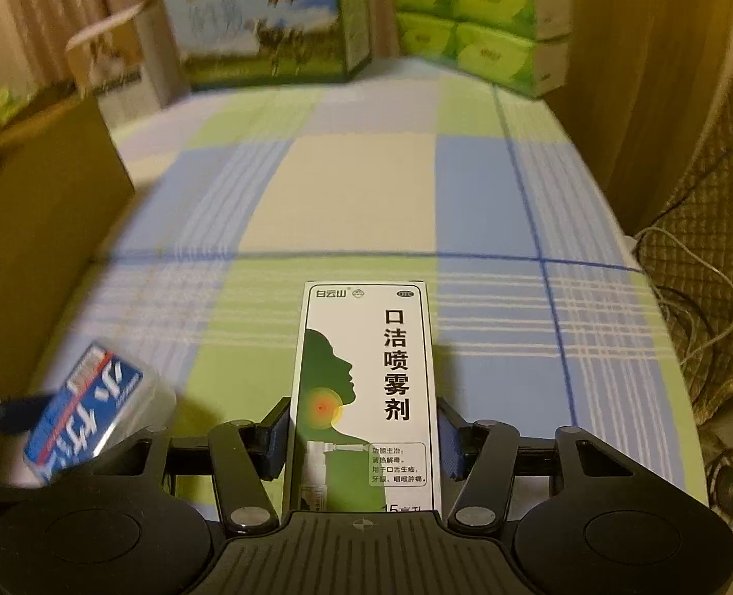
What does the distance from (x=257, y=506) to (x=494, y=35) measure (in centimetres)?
53.2

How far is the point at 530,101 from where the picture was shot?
0.415 metres

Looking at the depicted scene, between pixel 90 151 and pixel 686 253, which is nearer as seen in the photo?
pixel 90 151

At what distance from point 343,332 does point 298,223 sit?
0.175 m

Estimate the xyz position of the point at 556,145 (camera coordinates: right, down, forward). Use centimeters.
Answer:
(19.9, -16.1, 34.6)

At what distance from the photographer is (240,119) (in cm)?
43.0

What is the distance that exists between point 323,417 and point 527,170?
0.991 ft

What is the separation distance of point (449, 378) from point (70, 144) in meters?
0.360

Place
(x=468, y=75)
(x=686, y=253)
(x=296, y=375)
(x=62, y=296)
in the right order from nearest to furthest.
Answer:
(x=296, y=375)
(x=62, y=296)
(x=468, y=75)
(x=686, y=253)

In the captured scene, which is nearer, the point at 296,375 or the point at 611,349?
the point at 296,375

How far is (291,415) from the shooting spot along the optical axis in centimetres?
11.9

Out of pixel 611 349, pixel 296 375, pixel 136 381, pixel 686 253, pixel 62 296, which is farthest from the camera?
pixel 686 253

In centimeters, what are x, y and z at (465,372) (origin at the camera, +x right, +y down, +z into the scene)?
(5.5, 4.1, 20.5)

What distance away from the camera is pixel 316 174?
332mm

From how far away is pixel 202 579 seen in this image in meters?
0.039

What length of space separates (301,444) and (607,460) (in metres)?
0.088

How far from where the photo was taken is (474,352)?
212 millimetres

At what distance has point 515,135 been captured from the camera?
35.9 centimetres

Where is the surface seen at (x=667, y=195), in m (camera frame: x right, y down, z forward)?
(0.695, -0.244, 0.662)

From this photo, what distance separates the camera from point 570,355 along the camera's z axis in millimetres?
204

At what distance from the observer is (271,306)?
9.58 inches

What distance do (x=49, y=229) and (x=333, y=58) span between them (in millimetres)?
394

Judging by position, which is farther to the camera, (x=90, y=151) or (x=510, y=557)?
(x=90, y=151)
